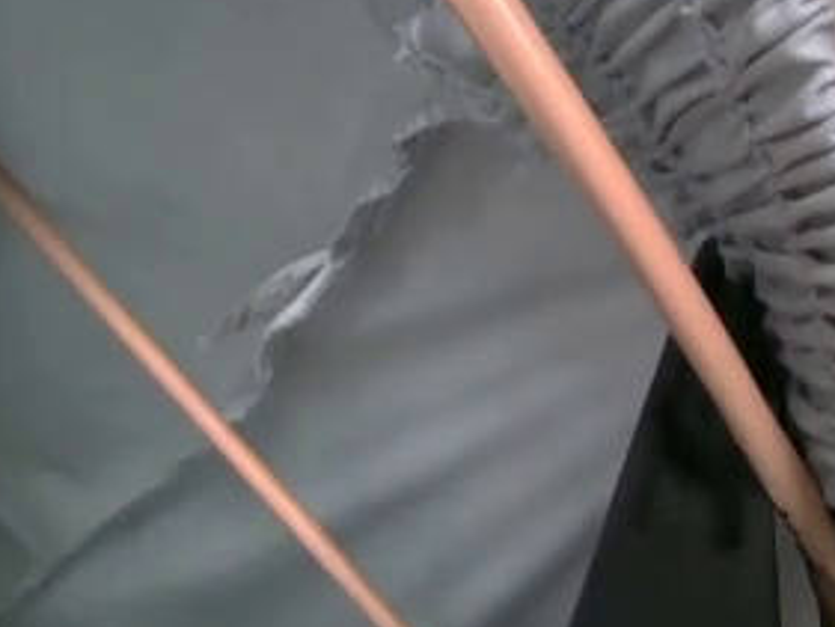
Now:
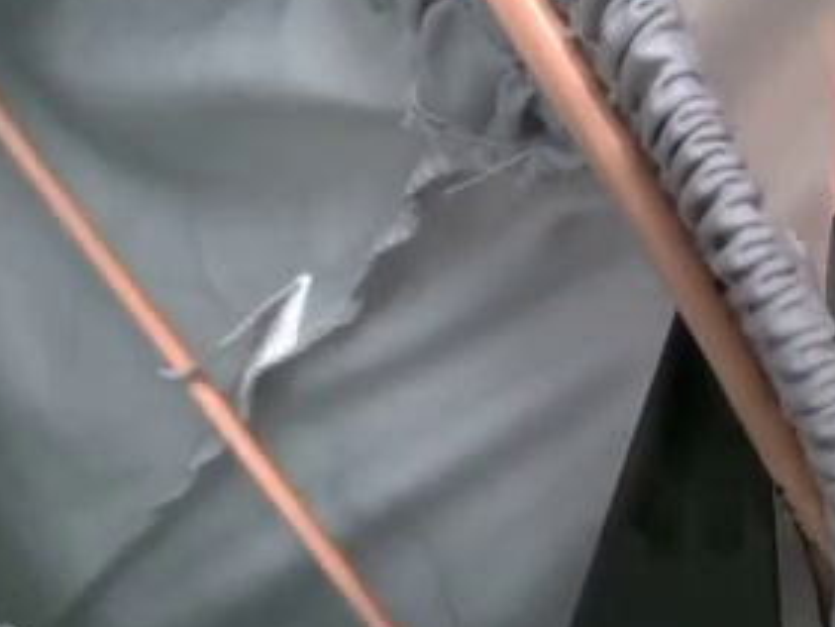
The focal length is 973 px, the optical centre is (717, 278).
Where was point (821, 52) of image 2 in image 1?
out of view
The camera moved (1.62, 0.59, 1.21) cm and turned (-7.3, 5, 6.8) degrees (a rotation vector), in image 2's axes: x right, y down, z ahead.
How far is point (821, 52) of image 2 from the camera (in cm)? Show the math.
Same point in image 1: out of view, so can't triangulate
Estimated depth ≈ 105.6 cm
